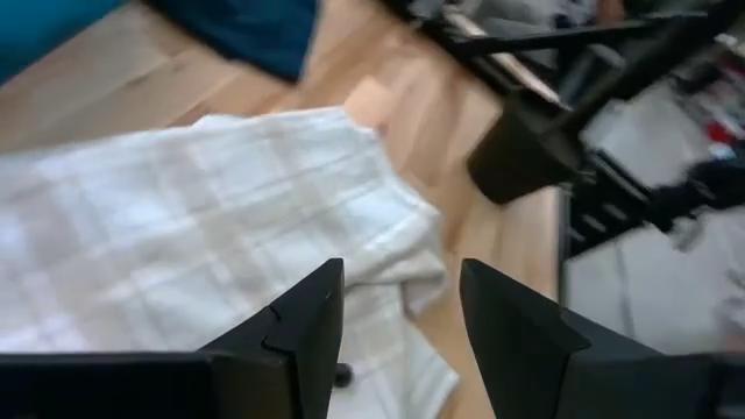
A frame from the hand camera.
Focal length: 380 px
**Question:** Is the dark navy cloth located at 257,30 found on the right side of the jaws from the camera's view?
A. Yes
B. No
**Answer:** B

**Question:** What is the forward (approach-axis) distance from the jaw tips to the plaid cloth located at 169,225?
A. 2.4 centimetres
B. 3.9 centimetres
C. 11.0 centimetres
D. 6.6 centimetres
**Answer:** C

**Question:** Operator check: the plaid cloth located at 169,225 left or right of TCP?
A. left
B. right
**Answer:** A

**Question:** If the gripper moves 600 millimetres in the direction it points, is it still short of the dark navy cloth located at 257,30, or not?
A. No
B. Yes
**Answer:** A

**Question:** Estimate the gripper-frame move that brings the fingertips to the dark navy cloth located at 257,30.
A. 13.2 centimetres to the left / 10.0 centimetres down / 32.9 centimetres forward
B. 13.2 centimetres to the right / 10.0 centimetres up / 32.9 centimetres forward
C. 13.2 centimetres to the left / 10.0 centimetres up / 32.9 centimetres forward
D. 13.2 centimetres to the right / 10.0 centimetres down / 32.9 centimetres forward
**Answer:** C

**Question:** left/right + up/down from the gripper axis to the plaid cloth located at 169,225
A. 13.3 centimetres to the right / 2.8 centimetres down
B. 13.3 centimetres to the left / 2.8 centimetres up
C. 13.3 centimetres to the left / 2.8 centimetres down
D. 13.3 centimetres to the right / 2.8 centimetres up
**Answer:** C

